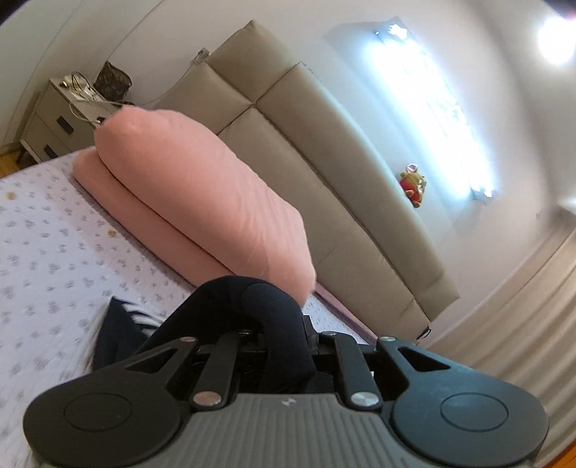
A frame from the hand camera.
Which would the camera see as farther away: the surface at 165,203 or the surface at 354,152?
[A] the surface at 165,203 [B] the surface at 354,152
[B]
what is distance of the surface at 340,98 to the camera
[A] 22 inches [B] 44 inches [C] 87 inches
[B]
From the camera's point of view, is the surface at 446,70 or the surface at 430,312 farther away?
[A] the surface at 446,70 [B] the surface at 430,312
[B]
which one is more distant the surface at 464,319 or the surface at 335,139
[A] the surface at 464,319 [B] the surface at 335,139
[A]
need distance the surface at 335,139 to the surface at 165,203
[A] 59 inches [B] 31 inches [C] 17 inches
[B]
